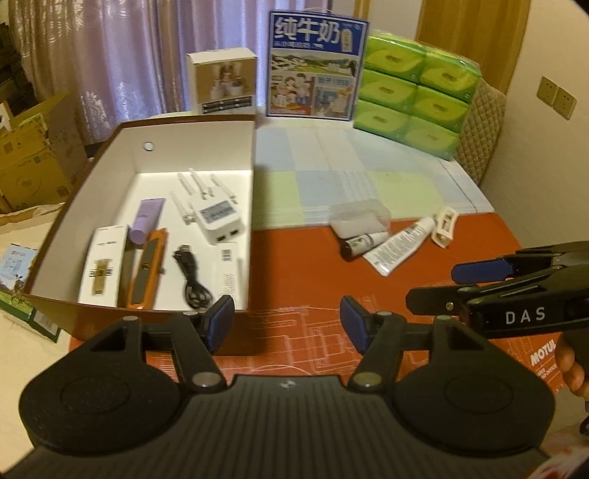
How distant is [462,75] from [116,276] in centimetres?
72.3

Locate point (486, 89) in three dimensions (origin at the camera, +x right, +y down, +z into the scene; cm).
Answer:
(67.5, -49.1, 65.6)

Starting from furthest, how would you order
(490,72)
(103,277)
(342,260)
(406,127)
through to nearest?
(490,72) → (406,127) → (342,260) → (103,277)

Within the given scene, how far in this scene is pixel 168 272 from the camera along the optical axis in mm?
346

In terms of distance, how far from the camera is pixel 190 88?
51.9 centimetres

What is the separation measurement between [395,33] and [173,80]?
1.101 meters

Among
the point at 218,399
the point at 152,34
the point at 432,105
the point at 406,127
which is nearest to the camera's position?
the point at 218,399

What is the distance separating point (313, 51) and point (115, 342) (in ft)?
2.148

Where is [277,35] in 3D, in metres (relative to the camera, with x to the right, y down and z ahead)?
(-0.025, -0.441, 0.498)

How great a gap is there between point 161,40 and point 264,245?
4.338 ft

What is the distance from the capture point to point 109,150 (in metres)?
0.364

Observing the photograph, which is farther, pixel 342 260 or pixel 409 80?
pixel 409 80

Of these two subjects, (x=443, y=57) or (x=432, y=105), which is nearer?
(x=443, y=57)

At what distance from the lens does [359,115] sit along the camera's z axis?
618 mm

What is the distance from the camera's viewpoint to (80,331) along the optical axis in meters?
0.232

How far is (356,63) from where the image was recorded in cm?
55.0

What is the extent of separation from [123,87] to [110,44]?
291 mm

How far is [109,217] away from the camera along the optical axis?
38.1cm

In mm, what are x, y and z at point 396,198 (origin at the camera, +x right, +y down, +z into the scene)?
(203, -65, 483)

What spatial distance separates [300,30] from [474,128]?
2.274ft

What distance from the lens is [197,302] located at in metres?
0.312

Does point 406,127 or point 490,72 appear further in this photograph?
point 490,72

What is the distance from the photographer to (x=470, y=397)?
4.5cm
